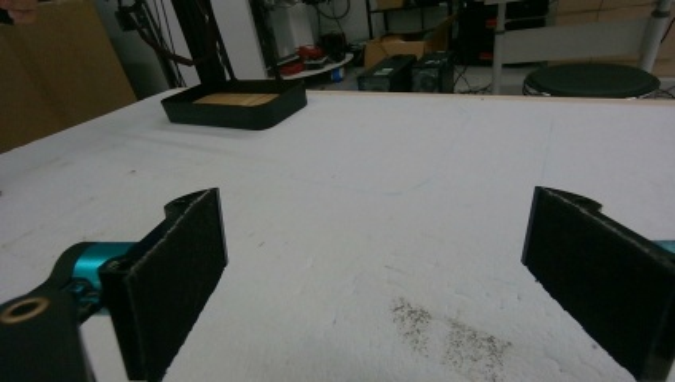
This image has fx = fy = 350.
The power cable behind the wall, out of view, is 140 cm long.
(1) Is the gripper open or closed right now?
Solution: It is open.
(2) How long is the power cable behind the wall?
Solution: The power cable behind the wall is 140 cm long.
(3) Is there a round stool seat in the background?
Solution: Yes, there is a dark round seat beyond the table on the right.
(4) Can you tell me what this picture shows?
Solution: A robot gripper with two black fingers is held over a white tabletop, with a dark tray near the far edge and a cluttered room behind it.
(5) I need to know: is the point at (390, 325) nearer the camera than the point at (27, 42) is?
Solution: Yes.
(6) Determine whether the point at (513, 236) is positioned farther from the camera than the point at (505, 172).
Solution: No.
